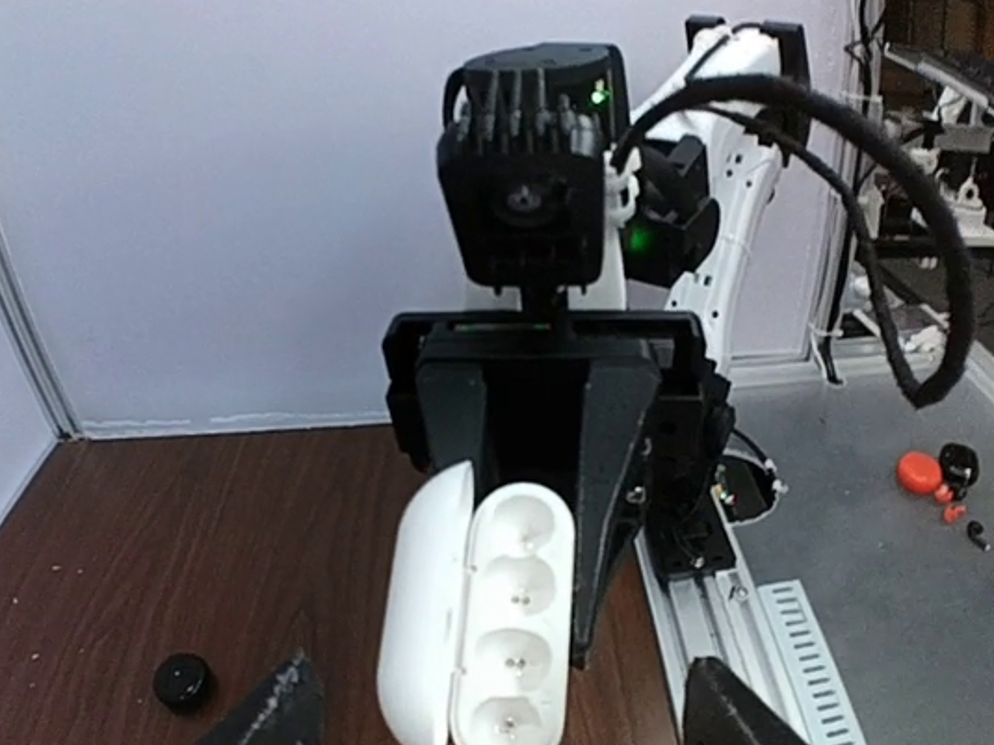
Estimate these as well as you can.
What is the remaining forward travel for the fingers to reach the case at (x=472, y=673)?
Approx. 17mm

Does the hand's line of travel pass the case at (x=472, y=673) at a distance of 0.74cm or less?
No

